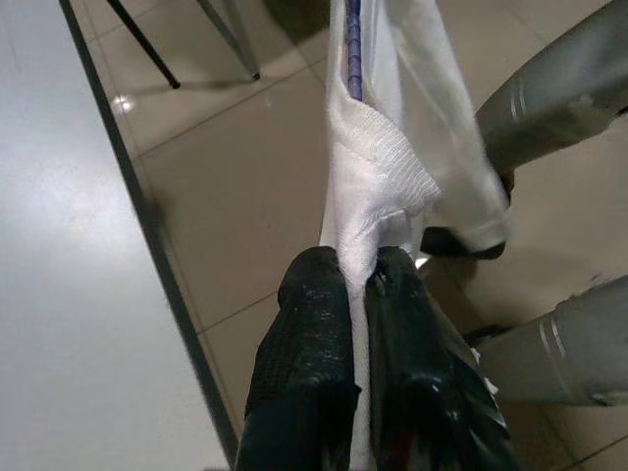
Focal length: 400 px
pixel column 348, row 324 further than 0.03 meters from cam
Yes
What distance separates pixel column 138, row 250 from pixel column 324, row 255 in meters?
The straight-line distance between pixel column 138, row 250 and pixel column 324, row 255 is 0.161 meters.
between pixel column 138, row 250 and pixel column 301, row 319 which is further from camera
For pixel column 138, row 250 versus pixel column 301, row 319, the deeper object is pixel column 138, row 250.
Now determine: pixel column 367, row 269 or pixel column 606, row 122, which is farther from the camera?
Of pixel column 367, row 269 and pixel column 606, row 122, the one farther from the camera is pixel column 606, row 122.
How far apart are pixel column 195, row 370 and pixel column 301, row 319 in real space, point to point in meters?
The distance separating pixel column 195, row 370 and pixel column 301, row 319 is roughly 0.137 meters.
